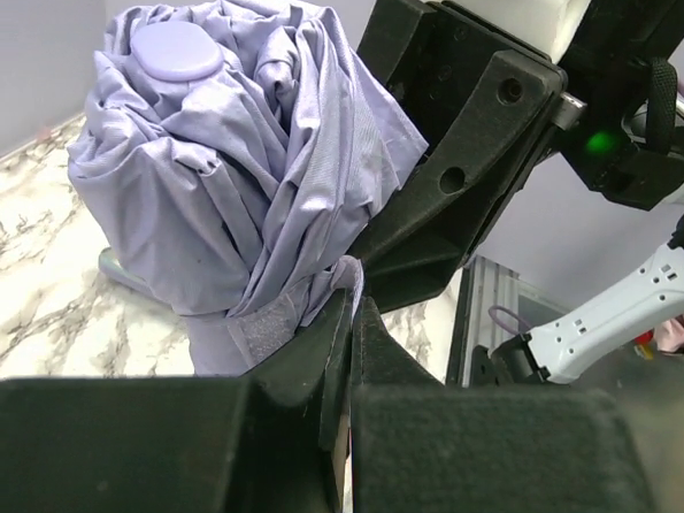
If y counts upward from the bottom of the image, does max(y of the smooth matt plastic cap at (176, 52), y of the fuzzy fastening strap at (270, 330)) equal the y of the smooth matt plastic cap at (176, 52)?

Yes

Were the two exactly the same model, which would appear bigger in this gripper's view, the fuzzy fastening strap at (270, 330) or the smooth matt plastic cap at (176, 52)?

The smooth matt plastic cap

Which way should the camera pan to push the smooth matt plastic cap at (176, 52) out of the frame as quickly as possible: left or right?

Right

